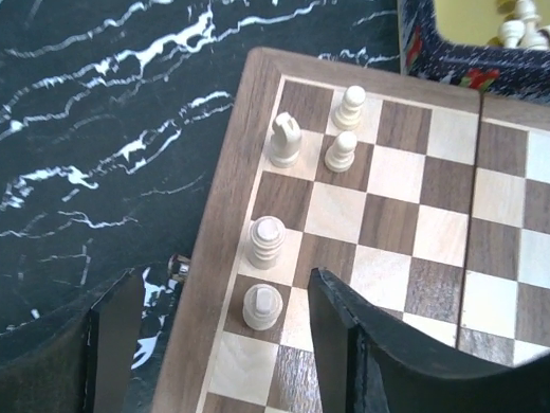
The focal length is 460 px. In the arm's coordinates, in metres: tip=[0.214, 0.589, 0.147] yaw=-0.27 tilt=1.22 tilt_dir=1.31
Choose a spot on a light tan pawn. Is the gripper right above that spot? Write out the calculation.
Light tan pawn: at (263, 300)
Going straight down, the gripper lands at: (234, 321)
Error right in the picture: about 0.015 m
Error up in the picture: about 0.005 m
Picture right, in the arm's axes = (cos(yaw), sin(yaw)) = (cos(-0.27), sin(-0.27)) = (0.964, -0.267)
Picture up, in the arm's axes = (-sin(yaw), cos(yaw)) = (0.267, 0.964)
Move = error right * picture right + error up * picture up = 0.015 * (0.964, -0.267) + 0.005 * (0.267, 0.964) = (0.016, 0.001) m
Goal = tip + move = (0.214, 0.589) + (0.016, 0.001) = (0.230, 0.590) m
Distance to move = sqrt(0.016^2 + 0.001^2) = 0.016 m
Lined up (within 0.02 m)? 0.016 < 0.02, so yes
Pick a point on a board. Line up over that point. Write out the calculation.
Board: at (450, 225)
Going straight down, the gripper lands at: (234, 321)
Error right in the picture: about 0.119 m
Error up in the picture: about 0.050 m
Picture right, in the arm's axes = (cos(yaw), sin(yaw)) = (cos(-0.27), sin(-0.27)) = (0.964, -0.267)
Picture up, in the arm's axes = (-sin(yaw), cos(yaw)) = (0.267, 0.964)
Move = error right * picture right + error up * picture up = 0.119 * (0.964, -0.267) + 0.050 * (0.267, 0.964) = (0.128, 0.016) m
Goal = tip + move = (0.214, 0.589) + (0.128, 0.016) = (0.342, 0.605) m
Distance to move = sqrt(0.128^2 + 0.016^2) = 0.129 m
Lined up before the move (within 0.02 m)? 0.129 >= 0.02, so no
